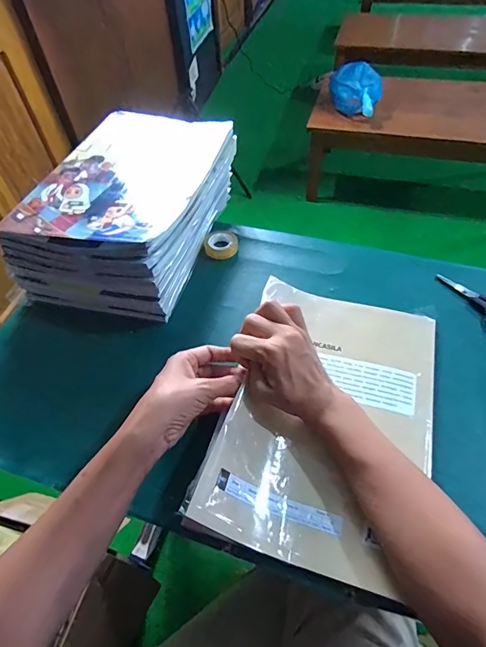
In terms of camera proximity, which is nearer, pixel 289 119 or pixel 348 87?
pixel 348 87

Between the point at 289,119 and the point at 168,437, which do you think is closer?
the point at 168,437

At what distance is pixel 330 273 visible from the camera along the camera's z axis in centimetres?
53.7

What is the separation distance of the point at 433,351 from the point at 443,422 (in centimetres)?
8.0

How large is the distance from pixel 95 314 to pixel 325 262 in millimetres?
322

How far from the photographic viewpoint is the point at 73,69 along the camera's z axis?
1304 mm

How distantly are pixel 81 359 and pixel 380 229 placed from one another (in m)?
1.556

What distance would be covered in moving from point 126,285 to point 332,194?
5.055ft

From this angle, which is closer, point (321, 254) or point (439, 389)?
point (439, 389)

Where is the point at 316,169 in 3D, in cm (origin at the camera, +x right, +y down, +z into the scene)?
(32.5, -67.6, 172.9)

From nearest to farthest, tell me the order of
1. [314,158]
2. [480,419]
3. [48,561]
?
[48,561]
[480,419]
[314,158]

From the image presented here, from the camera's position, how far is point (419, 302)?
1.621 feet

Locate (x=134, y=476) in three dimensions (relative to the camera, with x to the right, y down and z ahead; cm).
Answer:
(-9.3, 13.1, 33.6)

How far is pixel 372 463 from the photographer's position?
0.333 meters

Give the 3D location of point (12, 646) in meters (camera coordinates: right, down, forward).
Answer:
(-0.167, 0.234, 0.284)

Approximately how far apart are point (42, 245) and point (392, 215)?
161.2 centimetres

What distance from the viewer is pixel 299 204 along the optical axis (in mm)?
1788

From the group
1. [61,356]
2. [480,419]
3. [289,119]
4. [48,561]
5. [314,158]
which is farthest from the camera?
[289,119]

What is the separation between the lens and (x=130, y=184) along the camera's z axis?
52.1 centimetres

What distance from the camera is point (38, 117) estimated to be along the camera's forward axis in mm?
1219

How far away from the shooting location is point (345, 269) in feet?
1.758

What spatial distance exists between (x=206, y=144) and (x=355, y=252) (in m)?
0.261

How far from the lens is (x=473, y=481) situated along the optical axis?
0.375 meters
